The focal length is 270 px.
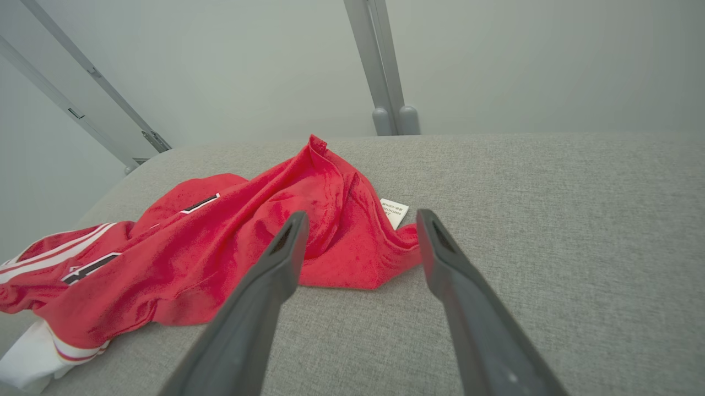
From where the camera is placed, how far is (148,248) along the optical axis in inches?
8.77

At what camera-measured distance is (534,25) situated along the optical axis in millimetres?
409

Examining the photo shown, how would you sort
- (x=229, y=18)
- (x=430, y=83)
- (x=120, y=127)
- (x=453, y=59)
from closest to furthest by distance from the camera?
(x=453, y=59) → (x=430, y=83) → (x=229, y=18) → (x=120, y=127)

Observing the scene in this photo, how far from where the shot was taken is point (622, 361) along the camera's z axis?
0.421 feet

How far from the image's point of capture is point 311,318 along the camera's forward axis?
19.3 centimetres

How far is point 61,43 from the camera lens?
86.5 centimetres

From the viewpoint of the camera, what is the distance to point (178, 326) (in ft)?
0.735

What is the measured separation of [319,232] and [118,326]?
185 mm

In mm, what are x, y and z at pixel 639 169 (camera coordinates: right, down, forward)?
(223, -21, 204)

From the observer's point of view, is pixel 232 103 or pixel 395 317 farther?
pixel 232 103

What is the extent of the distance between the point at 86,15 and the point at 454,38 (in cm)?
102.7

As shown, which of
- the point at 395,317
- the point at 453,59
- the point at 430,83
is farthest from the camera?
the point at 430,83

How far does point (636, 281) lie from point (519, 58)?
0.427 meters

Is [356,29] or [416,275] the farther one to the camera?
[356,29]

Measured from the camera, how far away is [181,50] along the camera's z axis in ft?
2.363

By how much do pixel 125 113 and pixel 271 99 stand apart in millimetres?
743

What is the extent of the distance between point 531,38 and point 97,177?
1.147m

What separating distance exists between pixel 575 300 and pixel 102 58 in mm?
1306

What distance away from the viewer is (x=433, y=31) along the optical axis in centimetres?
46.9

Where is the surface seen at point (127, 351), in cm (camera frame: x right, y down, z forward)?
(-19.4, 13.3, 22.5)

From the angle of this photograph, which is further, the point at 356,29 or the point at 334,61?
the point at 334,61

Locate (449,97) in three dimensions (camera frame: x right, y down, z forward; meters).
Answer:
(0.194, -0.200, 0.548)

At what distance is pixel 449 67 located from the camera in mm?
505
